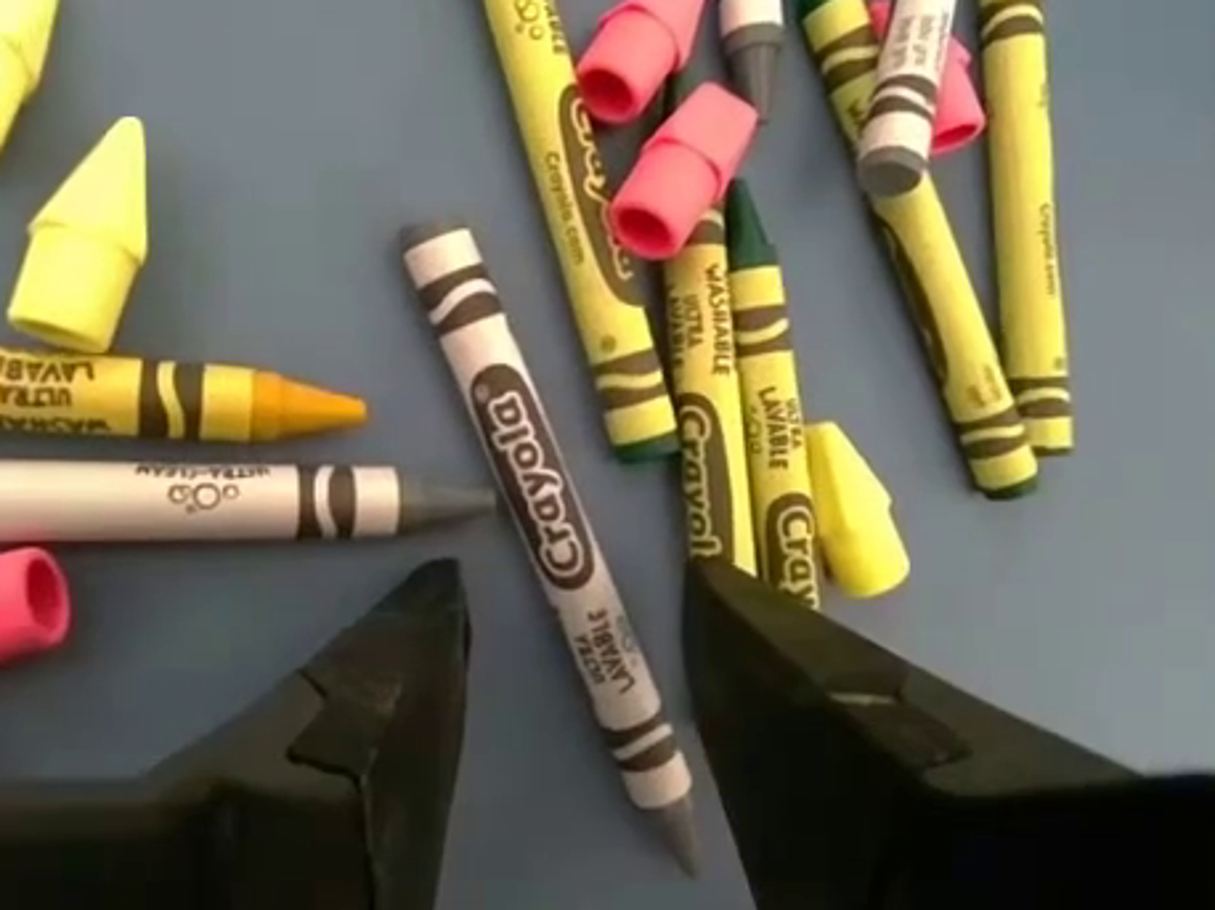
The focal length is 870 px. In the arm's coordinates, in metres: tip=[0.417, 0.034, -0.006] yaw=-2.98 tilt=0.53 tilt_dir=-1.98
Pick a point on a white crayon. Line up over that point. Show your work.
White crayon: at (553, 521)
Spot straight below the gripper: (570, 615)
Error right in the picture ≈ -0.003 m
Error up in the picture ≈ 0.012 m
Picture right, in the arm's axes = (cos(yaw), sin(yaw)) = (cos(-2.98), sin(-2.98)) = (-0.987, -0.161)
Picture up, in the arm's axes = (-sin(yaw), cos(yaw)) = (0.161, -0.987)
Move = error right * picture right + error up * picture up = -0.003 * (-0.987, -0.161) + 0.012 * (0.161, -0.987) = (0.005, -0.011) m
Target = tip + move = (0.417, 0.034) + (0.005, -0.011) = (0.422, 0.023) m
Length of the move = sqrt(0.005^2 + (-0.011)^2) = 0.012 m
Lined up to begin with (within 0.02 m)? 0.012 < 0.02, so yes
